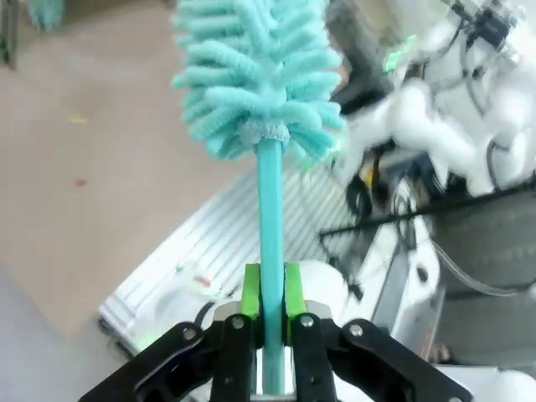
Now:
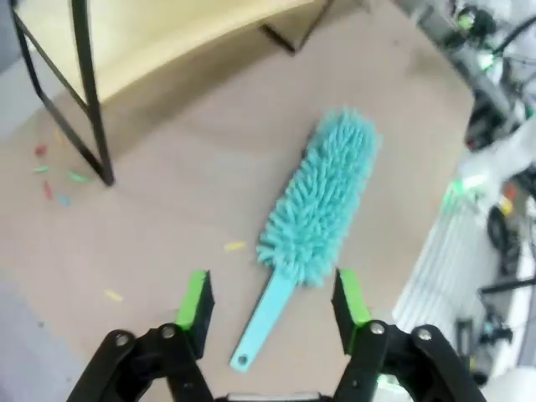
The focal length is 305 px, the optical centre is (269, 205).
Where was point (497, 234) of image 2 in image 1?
[359, 203]
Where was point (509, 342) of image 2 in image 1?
[356, 297]
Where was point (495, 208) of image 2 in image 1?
[357, 178]
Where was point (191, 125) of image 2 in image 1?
[78, 39]
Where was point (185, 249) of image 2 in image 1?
[47, 114]
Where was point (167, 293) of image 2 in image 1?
[27, 141]
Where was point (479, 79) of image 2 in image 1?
[382, 79]
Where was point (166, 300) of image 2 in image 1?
[25, 145]
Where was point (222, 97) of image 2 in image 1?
[106, 25]
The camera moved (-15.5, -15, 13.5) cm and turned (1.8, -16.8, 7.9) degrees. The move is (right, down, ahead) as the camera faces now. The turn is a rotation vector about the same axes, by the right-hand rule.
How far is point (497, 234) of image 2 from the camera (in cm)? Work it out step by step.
Same point in image 1: (359, 203)
Lens distortion: too large to triangulate
Depth by eye ~ 88.3 cm
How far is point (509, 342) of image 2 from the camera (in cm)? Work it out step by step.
Same point in image 1: (356, 297)
Lens distortion: too large to triangulate
Depth by eye ~ 63.1 cm
